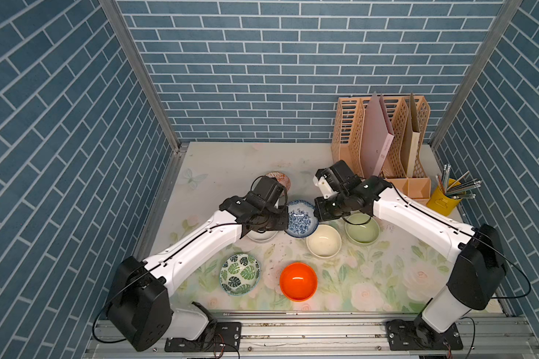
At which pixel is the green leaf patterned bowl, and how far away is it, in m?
(239, 273), 0.860 m
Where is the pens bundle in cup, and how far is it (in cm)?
(462, 186), 95.0 cm
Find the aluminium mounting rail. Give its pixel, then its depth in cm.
(263, 334), 77.2 cm
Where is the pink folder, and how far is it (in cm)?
(376, 130), 100.0 cm
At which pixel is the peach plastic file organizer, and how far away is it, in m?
(348, 132), 1.146 m
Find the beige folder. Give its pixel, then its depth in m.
(410, 144), 0.896 m
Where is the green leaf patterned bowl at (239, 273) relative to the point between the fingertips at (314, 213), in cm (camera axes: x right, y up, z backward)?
-23.5, -19.3, -2.5
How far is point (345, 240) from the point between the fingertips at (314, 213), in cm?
19.1
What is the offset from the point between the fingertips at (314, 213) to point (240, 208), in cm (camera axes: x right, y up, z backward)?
-17.7, 5.4, 25.3
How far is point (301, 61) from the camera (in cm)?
96.1
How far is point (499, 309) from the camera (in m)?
0.81
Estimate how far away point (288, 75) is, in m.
1.00
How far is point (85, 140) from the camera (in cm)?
72.9
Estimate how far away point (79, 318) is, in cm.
70.8
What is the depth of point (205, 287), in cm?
84.4
